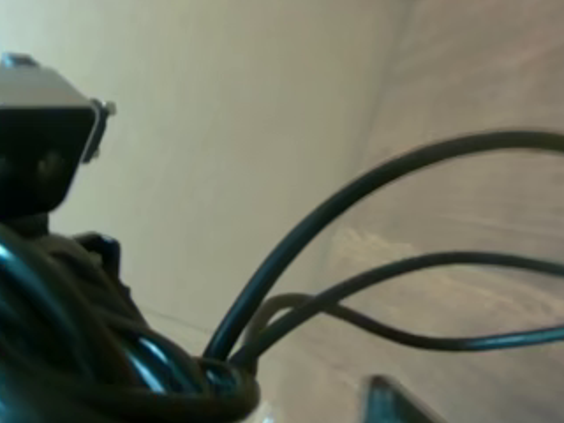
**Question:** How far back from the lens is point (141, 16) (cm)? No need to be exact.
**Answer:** 85 cm.

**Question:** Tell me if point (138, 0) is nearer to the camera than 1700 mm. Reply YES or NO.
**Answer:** YES

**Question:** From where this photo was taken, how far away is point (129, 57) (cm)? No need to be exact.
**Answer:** Somewhere near 85 cm.

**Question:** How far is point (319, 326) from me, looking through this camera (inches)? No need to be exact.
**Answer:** Roughly 33 in from the viewpoint.

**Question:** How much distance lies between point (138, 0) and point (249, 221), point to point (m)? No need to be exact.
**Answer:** Roughly 0.38 m in a straight line.

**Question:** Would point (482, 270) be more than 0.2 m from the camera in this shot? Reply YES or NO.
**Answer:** YES

